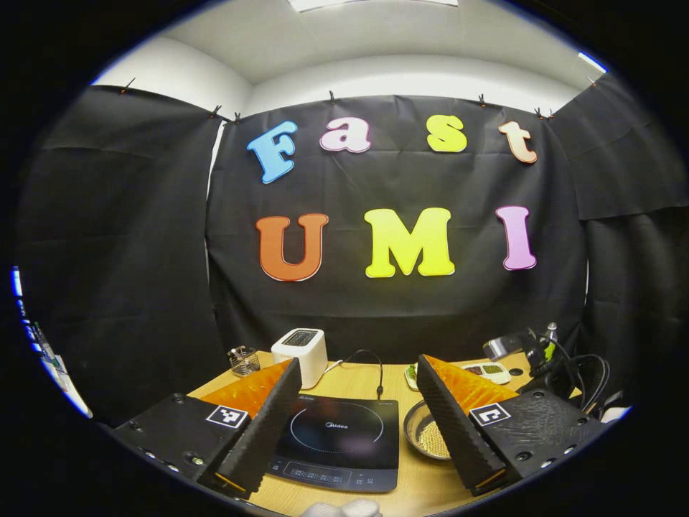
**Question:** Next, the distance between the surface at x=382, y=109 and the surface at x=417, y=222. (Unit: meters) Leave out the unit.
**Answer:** 0.664

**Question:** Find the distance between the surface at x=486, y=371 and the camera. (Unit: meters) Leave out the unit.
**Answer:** 0.508

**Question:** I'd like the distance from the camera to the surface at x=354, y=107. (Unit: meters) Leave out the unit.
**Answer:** 0.882

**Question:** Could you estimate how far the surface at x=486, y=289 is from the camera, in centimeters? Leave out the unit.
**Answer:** 72.7

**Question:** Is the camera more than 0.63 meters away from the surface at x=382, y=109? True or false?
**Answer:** true

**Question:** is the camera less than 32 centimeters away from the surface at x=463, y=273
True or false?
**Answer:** false

